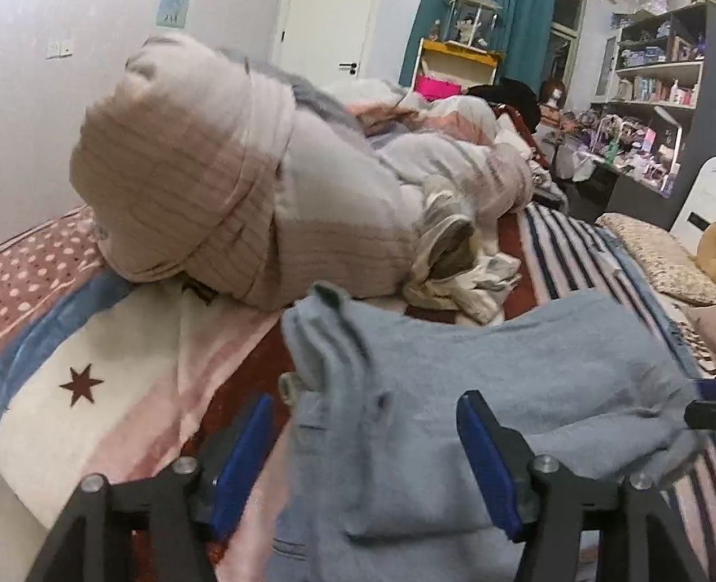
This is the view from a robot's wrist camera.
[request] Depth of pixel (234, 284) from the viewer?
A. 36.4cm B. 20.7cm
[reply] A
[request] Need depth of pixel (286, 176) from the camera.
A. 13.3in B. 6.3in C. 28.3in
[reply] A
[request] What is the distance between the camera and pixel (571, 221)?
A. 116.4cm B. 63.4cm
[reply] A
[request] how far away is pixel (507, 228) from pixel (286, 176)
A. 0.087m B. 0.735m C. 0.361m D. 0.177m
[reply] B
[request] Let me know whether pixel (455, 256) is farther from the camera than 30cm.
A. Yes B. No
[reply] A
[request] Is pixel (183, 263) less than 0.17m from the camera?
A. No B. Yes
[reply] A
